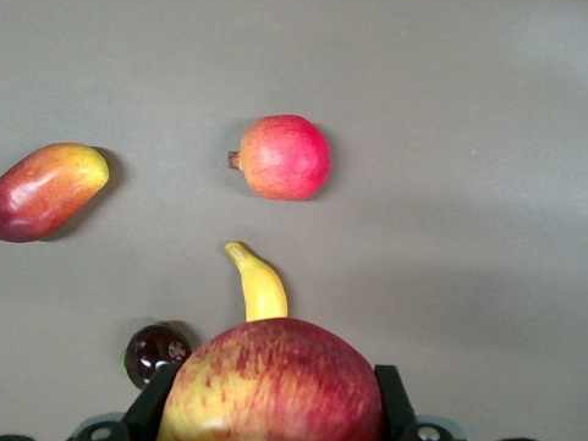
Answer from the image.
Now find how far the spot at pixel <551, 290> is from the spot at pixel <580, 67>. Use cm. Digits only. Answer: 21.2
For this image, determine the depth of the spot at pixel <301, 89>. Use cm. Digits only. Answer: 44.4
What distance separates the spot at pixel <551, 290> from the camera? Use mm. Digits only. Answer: 448
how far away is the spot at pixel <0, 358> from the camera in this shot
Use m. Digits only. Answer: 0.474
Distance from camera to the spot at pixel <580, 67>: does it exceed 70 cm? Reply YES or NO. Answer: NO
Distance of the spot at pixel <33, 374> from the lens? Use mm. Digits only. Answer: 474
